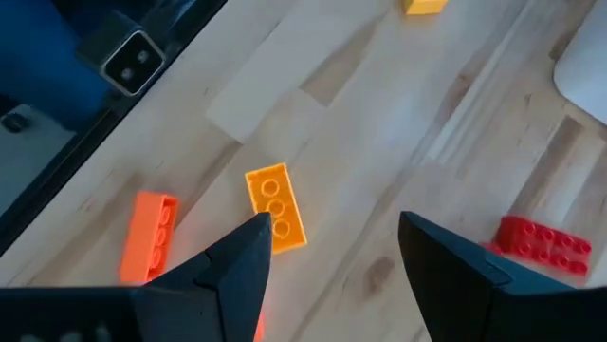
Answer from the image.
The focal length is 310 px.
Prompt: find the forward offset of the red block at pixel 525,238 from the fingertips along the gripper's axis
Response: 11.5 cm

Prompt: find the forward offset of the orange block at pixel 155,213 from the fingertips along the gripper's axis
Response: 9.6 cm

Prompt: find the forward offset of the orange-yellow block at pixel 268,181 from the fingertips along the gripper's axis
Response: 12.2 cm

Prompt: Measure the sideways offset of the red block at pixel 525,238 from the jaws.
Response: right 16.4 cm

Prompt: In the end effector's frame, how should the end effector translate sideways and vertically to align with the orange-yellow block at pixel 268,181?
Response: left 4.1 cm; down 3.4 cm

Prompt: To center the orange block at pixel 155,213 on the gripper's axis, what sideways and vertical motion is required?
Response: left 11.9 cm; down 4.7 cm

